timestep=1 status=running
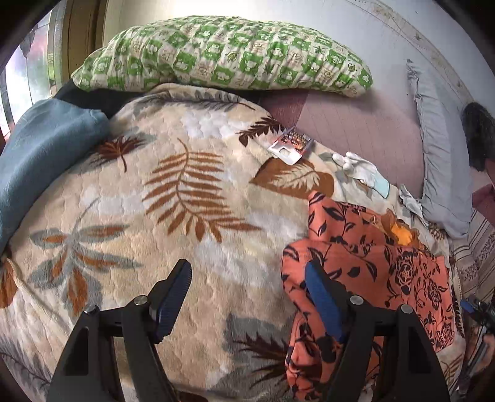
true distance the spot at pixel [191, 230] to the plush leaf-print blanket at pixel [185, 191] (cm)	5.7
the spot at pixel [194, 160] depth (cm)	27.3
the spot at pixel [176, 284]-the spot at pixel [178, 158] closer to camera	spot at pixel [176, 284]
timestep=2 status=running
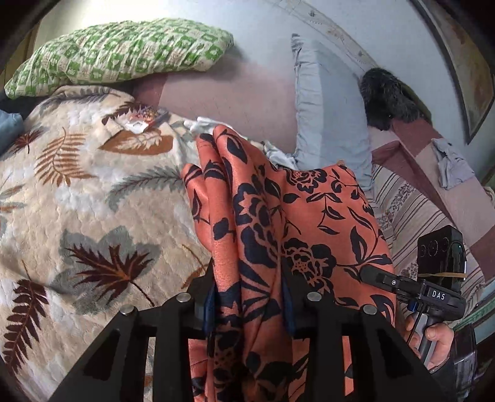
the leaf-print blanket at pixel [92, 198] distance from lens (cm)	22.6
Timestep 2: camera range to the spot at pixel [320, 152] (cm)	48.4
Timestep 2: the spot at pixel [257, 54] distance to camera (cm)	58.2
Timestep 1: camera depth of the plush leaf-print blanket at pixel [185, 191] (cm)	23.7
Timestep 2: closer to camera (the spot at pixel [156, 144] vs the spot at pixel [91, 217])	spot at pixel [91, 217]
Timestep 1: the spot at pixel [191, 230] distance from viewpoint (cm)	21.0
